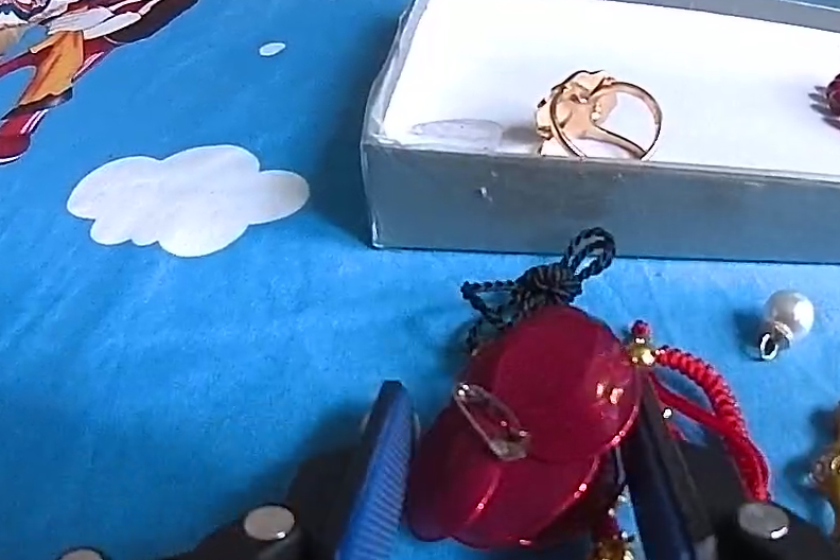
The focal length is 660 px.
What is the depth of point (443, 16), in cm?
28.3
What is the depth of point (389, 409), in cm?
10.5
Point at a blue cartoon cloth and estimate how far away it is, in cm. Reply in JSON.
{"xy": [16, 362], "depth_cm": 13.2}
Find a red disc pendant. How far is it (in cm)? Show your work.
Pixel: (546, 400)
Endpoints: (458, 539), (598, 321)
Span in the image = √((598 − 458)² + (539 − 321)²) = 259 px
Physical span ≈ 4.4 cm
Depth = focal length × physical span ÷ span in the image = 660 × 4.4 ÷ 259 = 11.2 cm
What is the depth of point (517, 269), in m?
0.17
